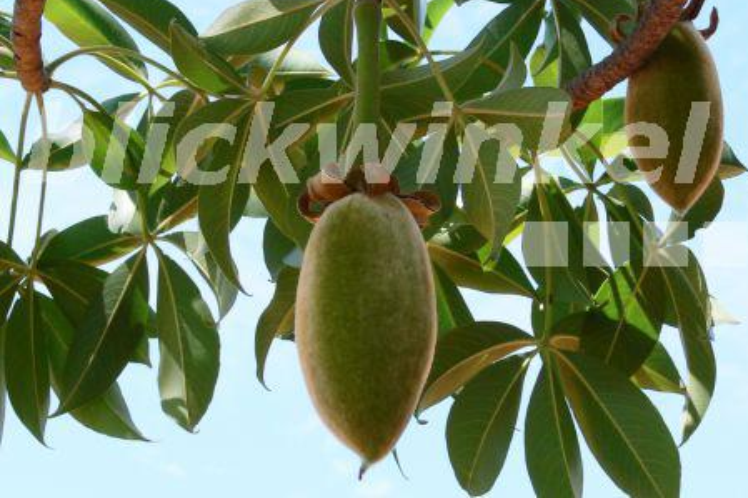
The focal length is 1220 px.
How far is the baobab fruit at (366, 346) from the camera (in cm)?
89.5
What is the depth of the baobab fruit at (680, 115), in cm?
129.8
